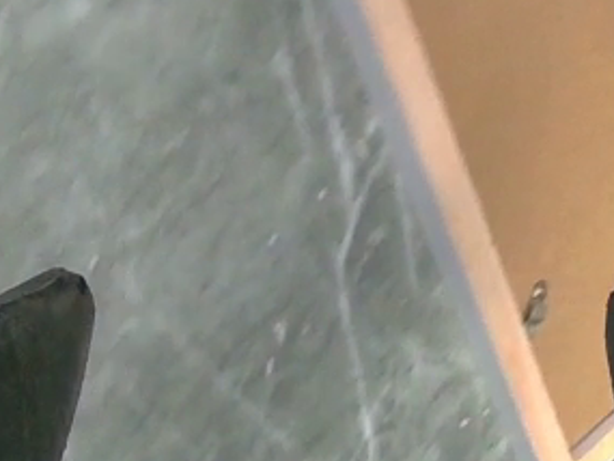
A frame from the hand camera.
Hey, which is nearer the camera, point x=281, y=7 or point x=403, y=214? Point x=281, y=7
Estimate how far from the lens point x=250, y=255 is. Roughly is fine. 31 centimeters
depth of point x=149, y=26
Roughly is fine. 27 centimeters
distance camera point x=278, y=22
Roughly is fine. 29 centimeters
